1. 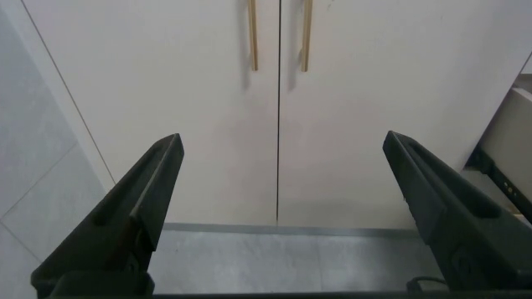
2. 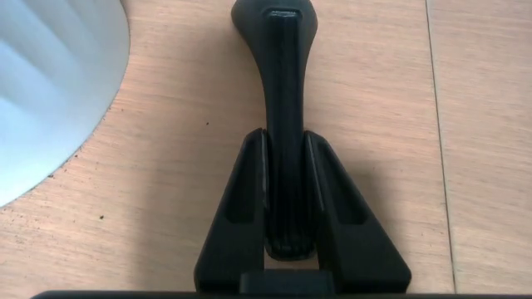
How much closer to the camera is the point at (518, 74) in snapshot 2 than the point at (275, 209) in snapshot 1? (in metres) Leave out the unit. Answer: 0.553
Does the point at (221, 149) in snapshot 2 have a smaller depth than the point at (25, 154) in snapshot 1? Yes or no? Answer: yes
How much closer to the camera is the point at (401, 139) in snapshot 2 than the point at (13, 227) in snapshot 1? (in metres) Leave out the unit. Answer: 0.301
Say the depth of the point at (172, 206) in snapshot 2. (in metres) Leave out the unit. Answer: 0.141
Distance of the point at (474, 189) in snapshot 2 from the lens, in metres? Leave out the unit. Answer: 0.151
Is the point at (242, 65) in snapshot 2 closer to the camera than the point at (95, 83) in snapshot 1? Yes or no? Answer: yes
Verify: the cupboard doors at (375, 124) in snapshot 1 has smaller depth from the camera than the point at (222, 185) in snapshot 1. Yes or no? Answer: yes
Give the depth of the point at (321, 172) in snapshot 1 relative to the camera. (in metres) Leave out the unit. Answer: 0.628
